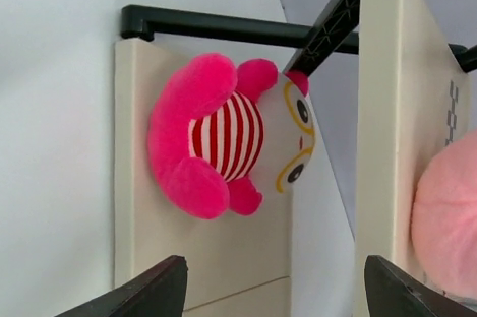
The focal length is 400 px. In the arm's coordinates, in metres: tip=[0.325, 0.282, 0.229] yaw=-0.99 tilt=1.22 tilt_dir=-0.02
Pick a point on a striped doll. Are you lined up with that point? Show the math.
Striped doll: pixel (231, 140)
Spot straight below the gripper: (8, 238)
Offset right in the image ≈ 0.113 m
Offset up in the image ≈ 0.074 m
Image right, in the arm's axes = (cos(yaw), sin(yaw)) = (cos(-0.99), sin(-0.99)) = (0.549, -0.836)
Image up, in the arm's axes = (-sin(yaw), cos(yaw)) = (0.836, 0.549)
Move = offset right × image right + offset up × image up = 0.113 × (0.549, -0.836) + 0.074 × (0.836, 0.549) = (0.124, -0.054) m
Goal = tip + move = (0.325, 0.282) + (0.124, -0.054) = (0.449, 0.228) m
Distance to move = √(0.124² + (-0.054)²) = 0.135 m
Lined up (within 0.02 m)? 0.135 ≥ 0.02, so no
